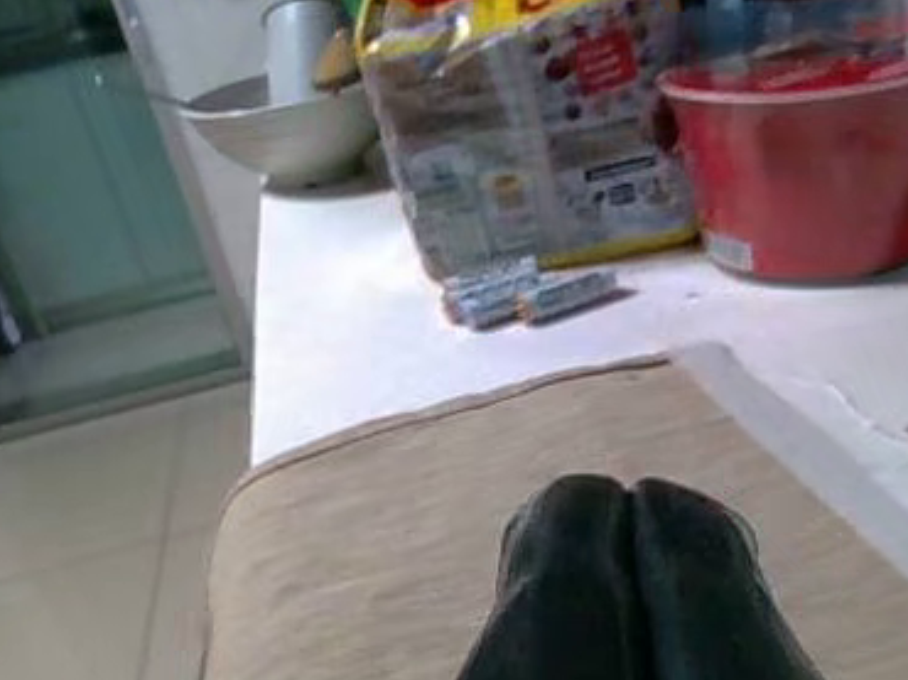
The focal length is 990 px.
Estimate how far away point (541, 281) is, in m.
0.460
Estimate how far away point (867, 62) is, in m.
0.402
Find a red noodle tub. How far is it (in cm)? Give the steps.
Pixel: (818, 153)
Endpoints: (819, 47), (860, 276)
Size in pixels = √((860 − 819)² + (276 − 47)²) = 233 px
Actual size ≈ 10.1 cm
Depth = focal length × actual size / size in pixels = 990 × 10.1 / 233 = 42.9 cm
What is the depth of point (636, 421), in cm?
35.4
